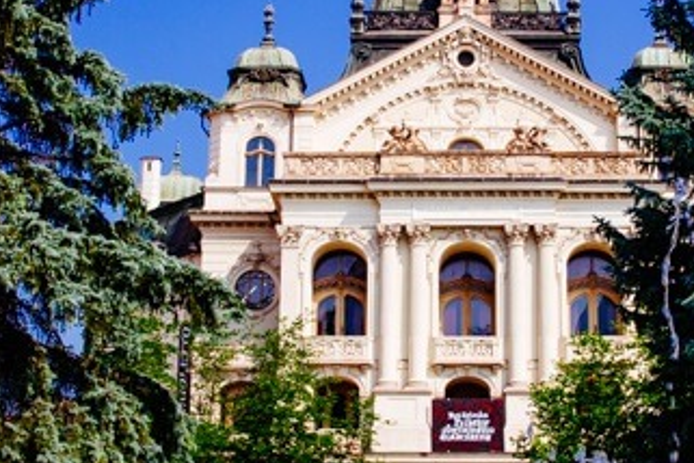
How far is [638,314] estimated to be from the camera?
17653mm

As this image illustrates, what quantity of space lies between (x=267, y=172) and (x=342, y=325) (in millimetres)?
6492

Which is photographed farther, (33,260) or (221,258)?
(221,258)

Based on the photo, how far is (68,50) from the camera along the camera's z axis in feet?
58.9

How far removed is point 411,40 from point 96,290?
3427 cm

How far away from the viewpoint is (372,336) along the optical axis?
146 ft

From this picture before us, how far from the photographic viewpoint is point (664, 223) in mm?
17460

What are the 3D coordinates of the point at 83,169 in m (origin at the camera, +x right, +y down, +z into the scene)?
(-3.15, -0.74, 18.40)

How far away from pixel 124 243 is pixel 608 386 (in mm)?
18030

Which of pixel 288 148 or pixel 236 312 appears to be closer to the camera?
pixel 236 312

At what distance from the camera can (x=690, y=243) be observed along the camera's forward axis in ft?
57.2

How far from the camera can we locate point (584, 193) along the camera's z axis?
44.3m

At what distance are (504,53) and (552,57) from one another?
3.68 m

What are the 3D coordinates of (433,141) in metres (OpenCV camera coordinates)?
(2.69, -2.80, 47.19)

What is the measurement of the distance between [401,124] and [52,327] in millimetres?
30176

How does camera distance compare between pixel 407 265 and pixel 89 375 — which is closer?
pixel 89 375

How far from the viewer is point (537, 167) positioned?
44584mm

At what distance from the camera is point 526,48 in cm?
4746

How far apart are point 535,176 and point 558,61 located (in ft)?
23.0

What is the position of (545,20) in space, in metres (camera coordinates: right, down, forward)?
(6.75, -7.16, 51.12)

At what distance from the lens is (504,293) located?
44.2 meters
